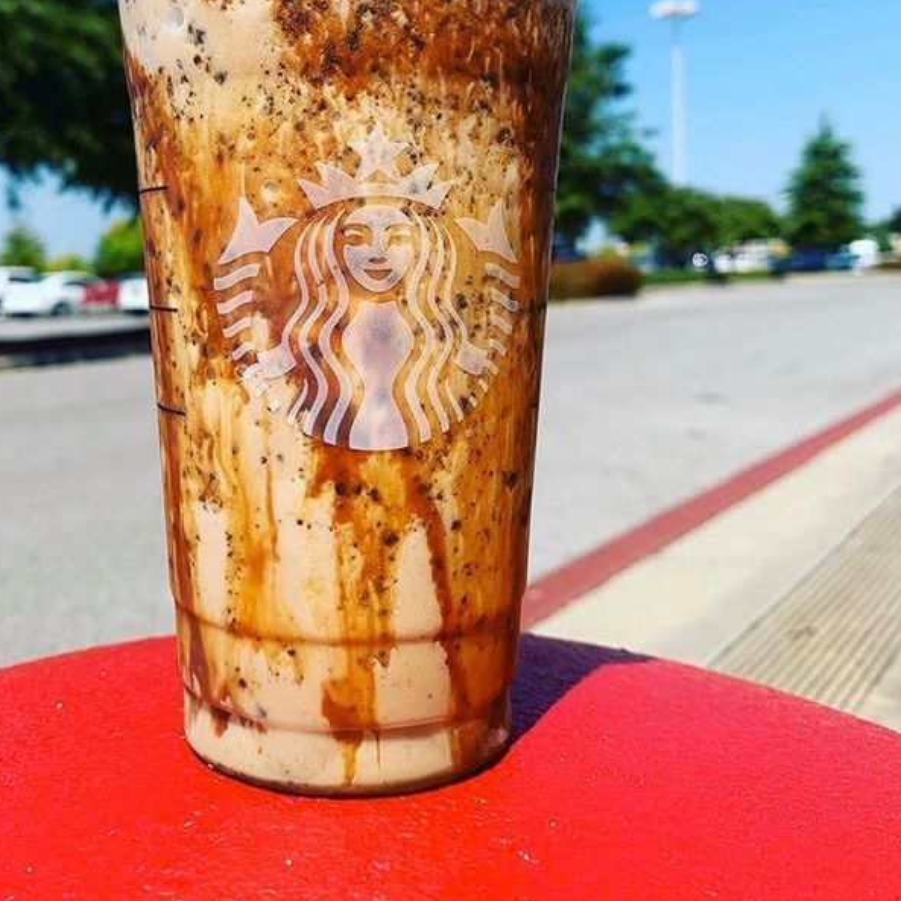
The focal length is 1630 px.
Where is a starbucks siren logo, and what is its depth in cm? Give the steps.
Pixel: (369, 303)
Endpoints: (345, 445), (394, 142)
Size in the image = √((394 - 345)² + (445 - 142)²) = 307 px
True size ≈ 5.7 cm
Depth = focal length · true size / size in the image = 1630 · 5.7 / 307 = 30.3 cm
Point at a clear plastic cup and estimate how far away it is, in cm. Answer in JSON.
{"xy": [350, 178], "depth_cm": 30.1}
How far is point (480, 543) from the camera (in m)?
0.306
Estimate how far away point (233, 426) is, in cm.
30.4
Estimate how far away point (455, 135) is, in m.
0.302
